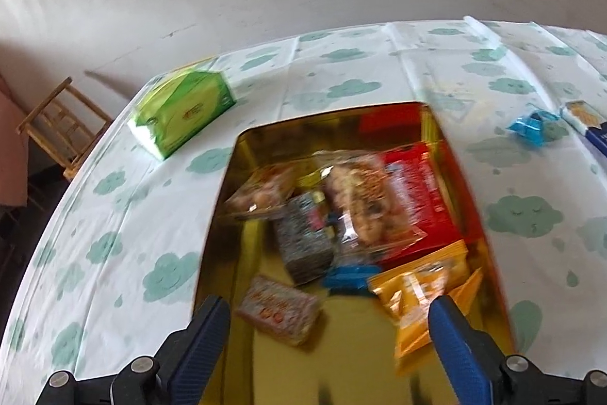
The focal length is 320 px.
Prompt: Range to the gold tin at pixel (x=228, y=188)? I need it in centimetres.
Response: about 24.1 cm

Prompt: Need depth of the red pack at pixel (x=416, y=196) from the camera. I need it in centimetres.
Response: about 23.7 cm

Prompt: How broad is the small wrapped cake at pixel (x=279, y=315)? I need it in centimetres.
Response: about 3.4 cm

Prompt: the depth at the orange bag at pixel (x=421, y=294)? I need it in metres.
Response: about 0.175 m

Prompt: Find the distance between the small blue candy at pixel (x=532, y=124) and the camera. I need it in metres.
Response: about 0.261 m

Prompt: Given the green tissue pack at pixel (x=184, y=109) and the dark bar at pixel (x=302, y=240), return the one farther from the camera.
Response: the green tissue pack

